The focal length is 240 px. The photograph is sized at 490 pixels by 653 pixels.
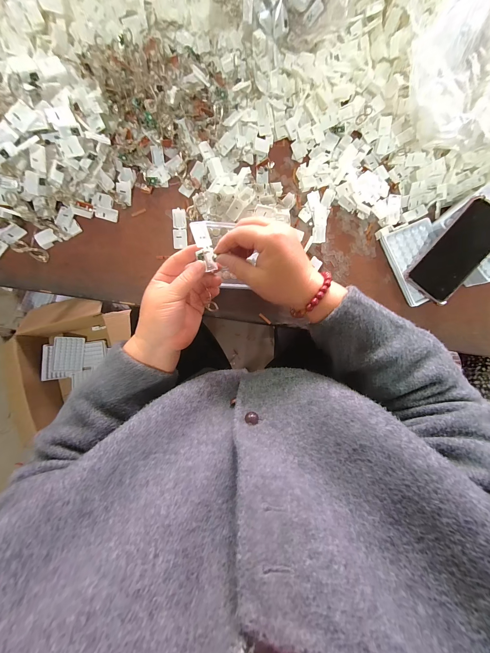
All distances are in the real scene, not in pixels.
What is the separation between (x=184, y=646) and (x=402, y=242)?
524 millimetres

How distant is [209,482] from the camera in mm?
203

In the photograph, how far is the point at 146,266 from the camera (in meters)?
0.359

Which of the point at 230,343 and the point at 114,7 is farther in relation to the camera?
the point at 230,343

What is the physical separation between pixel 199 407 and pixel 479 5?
2.091ft

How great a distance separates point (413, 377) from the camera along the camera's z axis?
259 millimetres

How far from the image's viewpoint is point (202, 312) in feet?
1.084

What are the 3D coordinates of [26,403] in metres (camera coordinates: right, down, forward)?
(-0.750, 0.263, 0.836)

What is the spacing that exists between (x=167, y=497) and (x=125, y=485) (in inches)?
1.48

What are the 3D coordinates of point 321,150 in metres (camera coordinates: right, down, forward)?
(0.129, -0.299, 0.413)

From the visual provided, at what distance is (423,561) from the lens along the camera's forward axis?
153 millimetres

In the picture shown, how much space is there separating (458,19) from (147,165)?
0.453 metres

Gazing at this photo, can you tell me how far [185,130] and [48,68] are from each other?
6.52 inches

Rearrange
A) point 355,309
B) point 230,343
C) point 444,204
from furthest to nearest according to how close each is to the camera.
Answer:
point 230,343 > point 444,204 > point 355,309

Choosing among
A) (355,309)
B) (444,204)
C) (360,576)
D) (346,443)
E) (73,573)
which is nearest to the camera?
(360,576)

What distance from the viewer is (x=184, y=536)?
0.171m

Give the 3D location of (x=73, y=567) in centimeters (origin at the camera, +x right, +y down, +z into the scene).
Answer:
(-11.0, 15.4, 15.6)

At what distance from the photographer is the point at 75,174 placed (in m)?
0.324

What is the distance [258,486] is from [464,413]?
0.219 metres

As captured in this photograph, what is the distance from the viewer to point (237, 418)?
0.817 ft

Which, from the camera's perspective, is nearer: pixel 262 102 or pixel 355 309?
pixel 355 309

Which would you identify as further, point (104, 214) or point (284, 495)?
point (104, 214)

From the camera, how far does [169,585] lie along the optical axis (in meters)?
0.150
